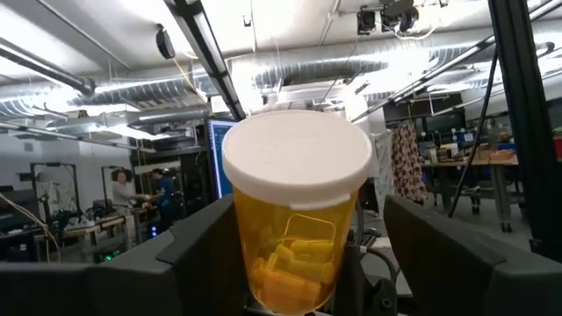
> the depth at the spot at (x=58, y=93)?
3.905 m
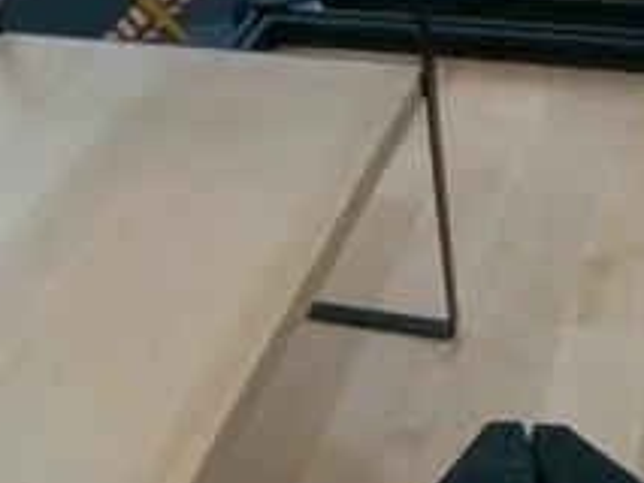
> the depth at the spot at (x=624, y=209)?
0.518 m
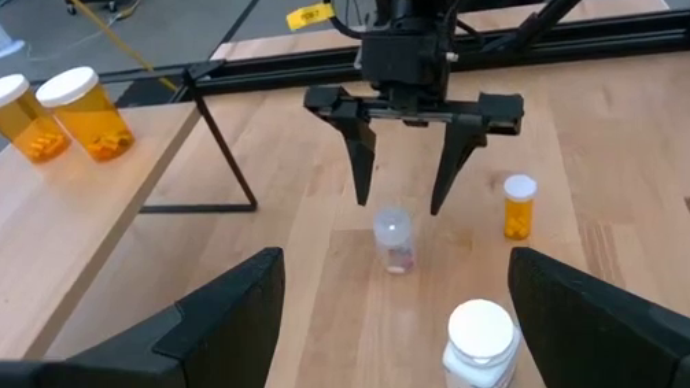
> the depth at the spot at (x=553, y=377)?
0.085 m
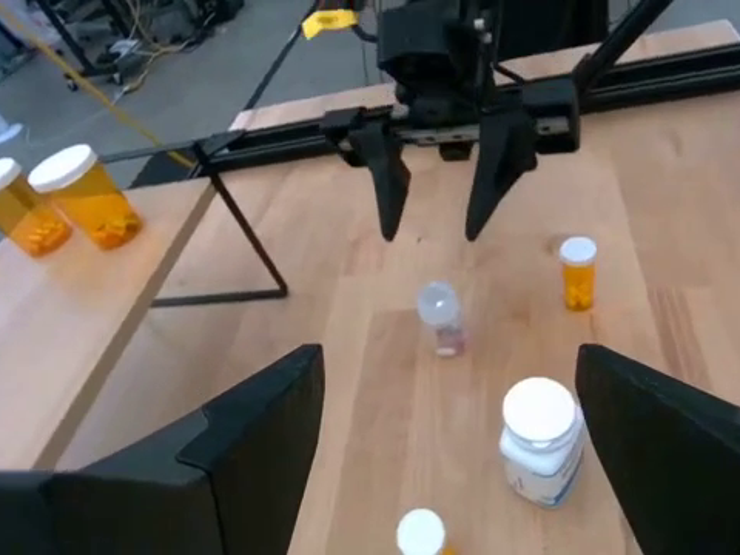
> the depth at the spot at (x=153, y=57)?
4.018 m
